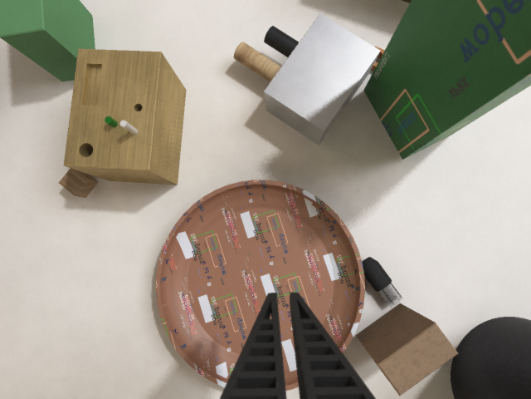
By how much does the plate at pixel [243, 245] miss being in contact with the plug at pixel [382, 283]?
0.5 cm
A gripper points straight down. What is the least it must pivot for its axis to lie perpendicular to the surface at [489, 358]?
89°
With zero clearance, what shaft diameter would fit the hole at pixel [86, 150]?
1.0 cm
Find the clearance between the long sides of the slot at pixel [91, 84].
1.1 cm
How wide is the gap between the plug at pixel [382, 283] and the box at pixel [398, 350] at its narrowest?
0.5 cm
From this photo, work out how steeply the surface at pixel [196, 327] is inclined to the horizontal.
25°
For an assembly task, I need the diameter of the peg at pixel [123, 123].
0.4 cm
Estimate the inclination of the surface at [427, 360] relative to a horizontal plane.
0°
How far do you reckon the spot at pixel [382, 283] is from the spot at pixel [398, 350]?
6.4 cm
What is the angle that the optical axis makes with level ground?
83°
